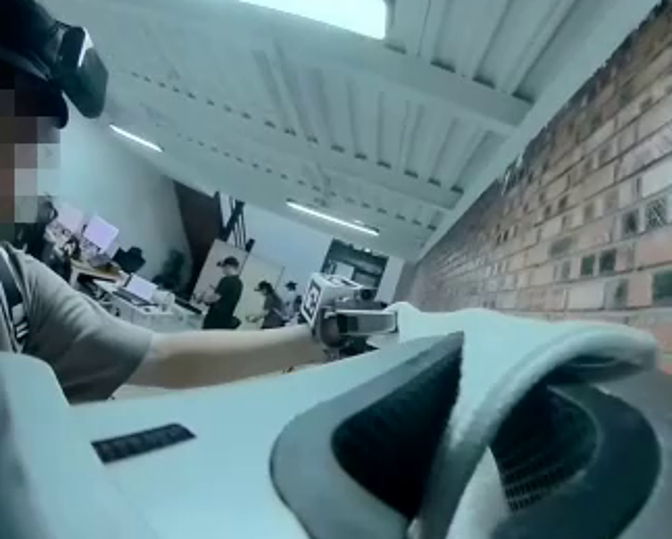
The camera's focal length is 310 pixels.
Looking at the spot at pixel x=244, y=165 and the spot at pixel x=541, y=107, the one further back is the spot at pixel x=244, y=165.
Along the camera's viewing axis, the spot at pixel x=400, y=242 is 420 centimetres out.
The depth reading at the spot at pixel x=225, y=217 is 698 centimetres.
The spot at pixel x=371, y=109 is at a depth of 196 centimetres.
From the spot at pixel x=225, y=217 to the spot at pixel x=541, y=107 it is 685 centimetres.
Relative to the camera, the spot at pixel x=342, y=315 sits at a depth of 43 centimetres.
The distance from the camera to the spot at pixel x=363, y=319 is 40 centimetres.
